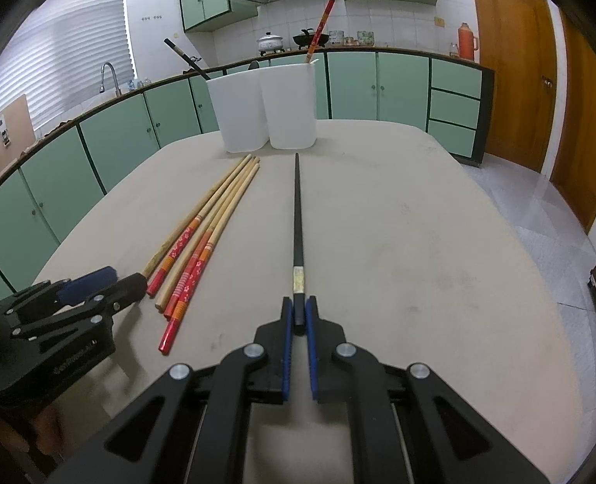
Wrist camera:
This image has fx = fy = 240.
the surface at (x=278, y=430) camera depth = 8.0 centimeters
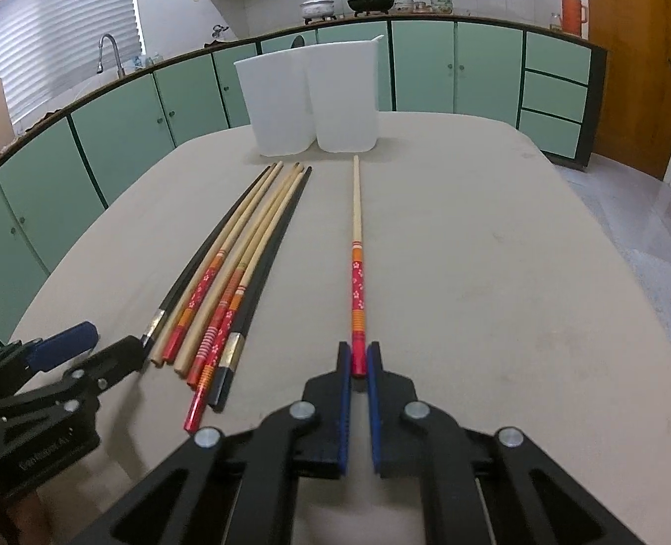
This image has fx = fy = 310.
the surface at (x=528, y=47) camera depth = 97.4 centimeters
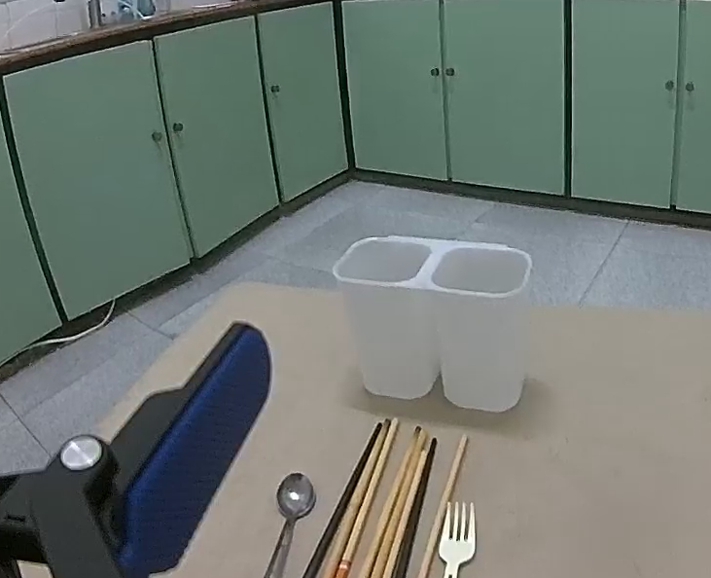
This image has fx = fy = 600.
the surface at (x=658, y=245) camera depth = 164.6 centimeters
